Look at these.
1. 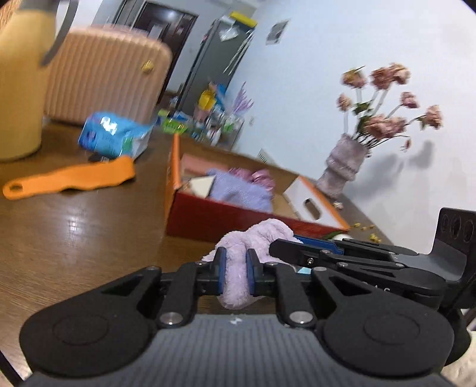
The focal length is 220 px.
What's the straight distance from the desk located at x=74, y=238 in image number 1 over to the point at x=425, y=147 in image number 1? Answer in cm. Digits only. 104.5
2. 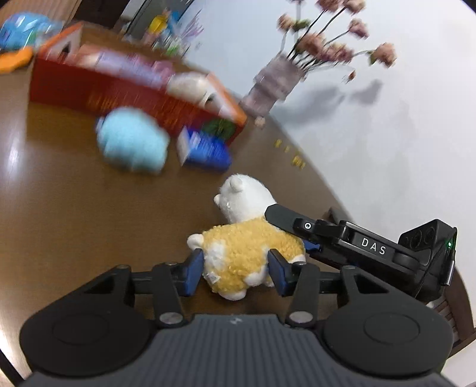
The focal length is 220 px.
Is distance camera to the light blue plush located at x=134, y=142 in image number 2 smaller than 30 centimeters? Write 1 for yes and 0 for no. 1
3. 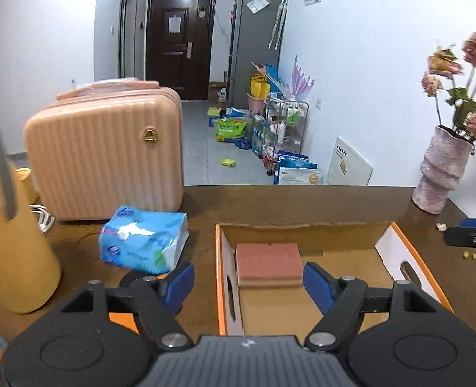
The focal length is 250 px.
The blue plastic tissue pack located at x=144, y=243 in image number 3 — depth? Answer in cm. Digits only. 35.7
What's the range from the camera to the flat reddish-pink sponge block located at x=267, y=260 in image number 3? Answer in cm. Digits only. 37.1
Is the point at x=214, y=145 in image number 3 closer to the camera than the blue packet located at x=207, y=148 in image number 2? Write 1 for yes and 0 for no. 0
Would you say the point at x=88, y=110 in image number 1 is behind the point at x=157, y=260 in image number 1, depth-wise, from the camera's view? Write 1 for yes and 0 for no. 1
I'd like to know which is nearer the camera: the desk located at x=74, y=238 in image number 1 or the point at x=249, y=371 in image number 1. point at x=249, y=371 in image number 1
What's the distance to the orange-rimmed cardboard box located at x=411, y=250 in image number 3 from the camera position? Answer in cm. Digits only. 35.1
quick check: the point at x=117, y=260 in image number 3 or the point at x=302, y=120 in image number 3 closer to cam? point at x=117, y=260 in image number 3
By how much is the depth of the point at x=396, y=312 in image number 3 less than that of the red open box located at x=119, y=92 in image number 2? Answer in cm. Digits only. 15.3
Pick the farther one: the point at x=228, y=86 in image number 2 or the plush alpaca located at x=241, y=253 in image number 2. point at x=228, y=86 in image number 2
